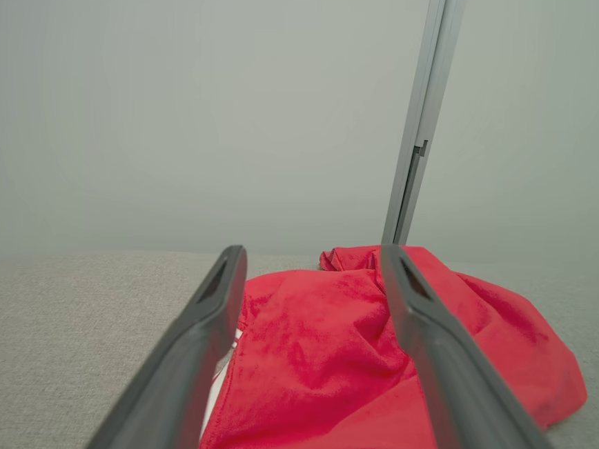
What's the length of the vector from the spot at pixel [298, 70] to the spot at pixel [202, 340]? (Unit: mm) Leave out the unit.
608
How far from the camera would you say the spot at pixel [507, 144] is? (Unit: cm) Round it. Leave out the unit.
70
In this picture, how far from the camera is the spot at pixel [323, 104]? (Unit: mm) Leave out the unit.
631
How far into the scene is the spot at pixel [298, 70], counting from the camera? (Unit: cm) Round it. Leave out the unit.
60
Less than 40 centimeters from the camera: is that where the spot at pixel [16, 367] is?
yes
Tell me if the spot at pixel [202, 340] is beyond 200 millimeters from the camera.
no
